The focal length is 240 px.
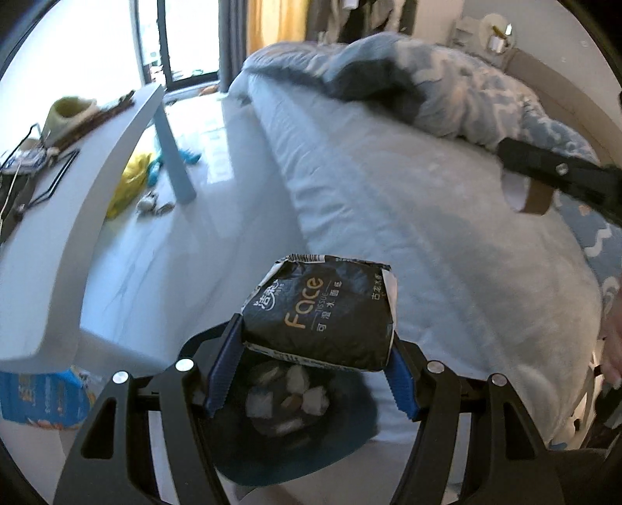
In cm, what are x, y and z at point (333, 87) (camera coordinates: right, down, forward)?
(4.2, -28.9, 33.0)

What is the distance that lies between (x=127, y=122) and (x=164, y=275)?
464mm

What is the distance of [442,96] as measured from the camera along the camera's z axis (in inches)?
9.24

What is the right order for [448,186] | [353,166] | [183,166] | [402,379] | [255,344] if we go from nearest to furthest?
1. [402,379]
2. [255,344]
3. [448,186]
4. [353,166]
5. [183,166]

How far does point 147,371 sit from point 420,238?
1.253ft

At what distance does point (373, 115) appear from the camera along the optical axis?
31.0 centimetres

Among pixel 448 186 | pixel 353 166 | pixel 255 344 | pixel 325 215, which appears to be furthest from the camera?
pixel 325 215

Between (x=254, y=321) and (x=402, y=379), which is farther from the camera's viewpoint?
(x=254, y=321)

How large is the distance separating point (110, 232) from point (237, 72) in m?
1.408

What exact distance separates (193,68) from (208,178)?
1.579 m

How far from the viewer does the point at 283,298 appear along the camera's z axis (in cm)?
11.1

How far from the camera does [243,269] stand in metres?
0.654

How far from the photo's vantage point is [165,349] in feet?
1.654

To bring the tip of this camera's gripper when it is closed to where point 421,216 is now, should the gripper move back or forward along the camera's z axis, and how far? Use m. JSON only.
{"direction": "forward", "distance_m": 0.078}

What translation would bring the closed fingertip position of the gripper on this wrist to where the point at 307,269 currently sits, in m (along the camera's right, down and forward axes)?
(-0.001, -0.029, -0.002)

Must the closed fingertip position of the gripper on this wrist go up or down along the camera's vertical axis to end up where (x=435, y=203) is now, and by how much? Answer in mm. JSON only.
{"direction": "up", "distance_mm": 89}

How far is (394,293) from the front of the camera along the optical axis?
0.358 feet

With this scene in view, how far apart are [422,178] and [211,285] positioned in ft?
1.892

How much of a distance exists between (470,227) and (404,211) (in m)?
0.068

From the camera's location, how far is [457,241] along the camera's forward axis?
18.6cm

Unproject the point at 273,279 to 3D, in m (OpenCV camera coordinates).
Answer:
(-0.019, 0.011, 0.126)

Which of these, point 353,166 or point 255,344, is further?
point 353,166

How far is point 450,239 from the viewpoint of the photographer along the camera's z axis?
0.619 ft

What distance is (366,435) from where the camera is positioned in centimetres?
22.6

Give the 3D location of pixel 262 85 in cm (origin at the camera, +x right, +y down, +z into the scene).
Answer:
(-16.1, -59.2, 65.5)

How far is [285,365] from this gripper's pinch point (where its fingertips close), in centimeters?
42.3
